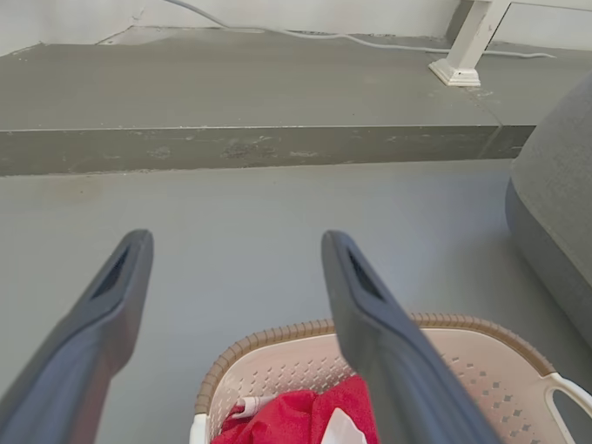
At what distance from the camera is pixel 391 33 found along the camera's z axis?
2.995 feet

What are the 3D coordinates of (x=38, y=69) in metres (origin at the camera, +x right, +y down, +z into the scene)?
(-0.391, -0.236, 0.585)

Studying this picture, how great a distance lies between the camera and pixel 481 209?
701mm

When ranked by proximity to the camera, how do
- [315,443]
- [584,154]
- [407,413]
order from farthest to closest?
[584,154] → [315,443] → [407,413]

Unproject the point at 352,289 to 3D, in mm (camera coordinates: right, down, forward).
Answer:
(11, 13, 86)

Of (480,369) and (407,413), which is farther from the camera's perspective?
(480,369)

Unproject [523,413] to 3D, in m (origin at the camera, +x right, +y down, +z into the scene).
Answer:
(0.183, 0.156, 0.374)

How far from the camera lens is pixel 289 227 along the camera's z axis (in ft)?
1.909

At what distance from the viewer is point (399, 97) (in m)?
0.741

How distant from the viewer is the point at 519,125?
30.00 inches

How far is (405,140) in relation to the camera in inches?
27.67

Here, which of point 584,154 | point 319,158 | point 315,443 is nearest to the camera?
point 315,443

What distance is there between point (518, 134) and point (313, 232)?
0.427 meters

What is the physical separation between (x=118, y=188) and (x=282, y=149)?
246 mm

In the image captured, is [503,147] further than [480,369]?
Yes

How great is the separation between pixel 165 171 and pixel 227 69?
0.217 meters

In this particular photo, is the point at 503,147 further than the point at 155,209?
Yes

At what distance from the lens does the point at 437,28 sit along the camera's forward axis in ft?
3.053

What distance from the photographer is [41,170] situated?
0.530m

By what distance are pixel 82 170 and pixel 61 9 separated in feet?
0.996

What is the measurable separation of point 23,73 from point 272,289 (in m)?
0.486

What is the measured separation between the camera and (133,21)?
2.426 feet

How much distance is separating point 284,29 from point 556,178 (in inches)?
21.68
